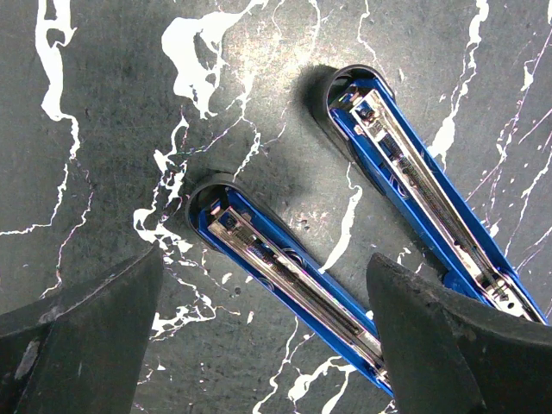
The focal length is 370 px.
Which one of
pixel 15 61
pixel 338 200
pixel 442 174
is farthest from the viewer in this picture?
pixel 338 200

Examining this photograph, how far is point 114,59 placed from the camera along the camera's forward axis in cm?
14.7

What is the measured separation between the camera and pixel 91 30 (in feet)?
0.467

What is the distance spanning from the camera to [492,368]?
0.065 m

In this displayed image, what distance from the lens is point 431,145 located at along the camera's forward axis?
0.189 m

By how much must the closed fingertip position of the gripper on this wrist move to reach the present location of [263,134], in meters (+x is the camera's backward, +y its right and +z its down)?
(-0.021, 0.000, -0.052)

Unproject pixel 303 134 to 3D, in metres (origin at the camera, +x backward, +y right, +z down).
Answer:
(-0.174, 0.013, -0.033)

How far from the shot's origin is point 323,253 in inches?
7.79

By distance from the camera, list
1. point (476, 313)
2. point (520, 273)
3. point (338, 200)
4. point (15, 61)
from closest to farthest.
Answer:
point (476, 313)
point (15, 61)
point (338, 200)
point (520, 273)

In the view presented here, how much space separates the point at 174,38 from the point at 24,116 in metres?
0.068

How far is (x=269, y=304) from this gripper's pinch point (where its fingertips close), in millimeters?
63

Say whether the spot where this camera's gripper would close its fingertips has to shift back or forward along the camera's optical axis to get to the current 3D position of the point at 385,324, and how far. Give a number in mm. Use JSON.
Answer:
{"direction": "back", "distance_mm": 25}

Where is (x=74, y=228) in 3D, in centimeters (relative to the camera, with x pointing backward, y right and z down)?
(-16.7, -9.2, 1.0)

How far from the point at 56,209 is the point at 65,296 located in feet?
0.277

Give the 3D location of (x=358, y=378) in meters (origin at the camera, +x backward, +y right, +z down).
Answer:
(-0.235, 0.052, 0.108)

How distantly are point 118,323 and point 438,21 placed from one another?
0.585 feet

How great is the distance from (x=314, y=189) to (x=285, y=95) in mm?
47

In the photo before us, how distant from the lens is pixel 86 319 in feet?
0.284

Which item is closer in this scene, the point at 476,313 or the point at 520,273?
the point at 476,313

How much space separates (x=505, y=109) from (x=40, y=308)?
215 mm

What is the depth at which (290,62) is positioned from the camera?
0.162 metres

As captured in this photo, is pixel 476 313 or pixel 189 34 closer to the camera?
pixel 476 313

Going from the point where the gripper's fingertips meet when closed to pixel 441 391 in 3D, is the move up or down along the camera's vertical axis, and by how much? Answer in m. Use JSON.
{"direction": "down", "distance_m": 0.023}

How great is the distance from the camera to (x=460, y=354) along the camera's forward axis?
0.076 meters

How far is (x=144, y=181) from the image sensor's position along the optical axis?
16.6 cm

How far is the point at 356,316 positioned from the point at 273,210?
0.226ft

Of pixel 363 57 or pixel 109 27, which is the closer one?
pixel 109 27
